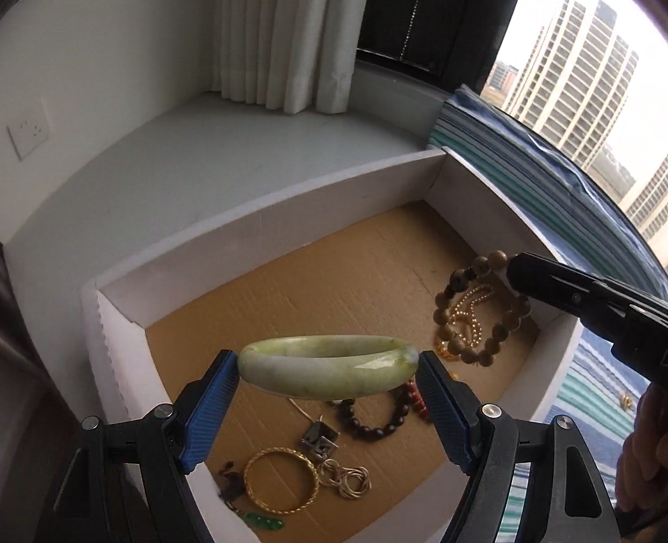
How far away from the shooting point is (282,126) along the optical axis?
0.523 m

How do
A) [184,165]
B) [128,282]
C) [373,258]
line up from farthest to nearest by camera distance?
[184,165], [373,258], [128,282]

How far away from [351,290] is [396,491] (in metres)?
0.229

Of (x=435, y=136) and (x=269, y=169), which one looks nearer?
(x=269, y=169)

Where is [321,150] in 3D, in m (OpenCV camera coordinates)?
(-0.022, -0.226, 0.487)

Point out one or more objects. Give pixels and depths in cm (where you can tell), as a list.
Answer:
- gold bangle (281,481)
- wooden bead bracelet (487,316)
- jade bangle (329,364)
- box (256,226): 26.1 cm

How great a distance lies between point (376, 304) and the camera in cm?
31.7

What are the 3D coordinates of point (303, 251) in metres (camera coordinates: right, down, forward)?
(-0.038, -0.024, 0.342)

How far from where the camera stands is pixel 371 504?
19.4 centimetres

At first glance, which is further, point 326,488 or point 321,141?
point 321,141

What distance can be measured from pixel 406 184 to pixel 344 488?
1.246ft

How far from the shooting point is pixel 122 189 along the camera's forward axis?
36.9 centimetres

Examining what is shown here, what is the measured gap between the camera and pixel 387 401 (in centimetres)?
25.4

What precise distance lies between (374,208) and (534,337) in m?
0.307

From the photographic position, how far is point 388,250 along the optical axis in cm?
36.6

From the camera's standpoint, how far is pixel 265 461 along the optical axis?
0.205 meters

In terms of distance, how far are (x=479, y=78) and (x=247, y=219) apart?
2.213ft

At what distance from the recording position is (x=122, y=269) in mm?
188
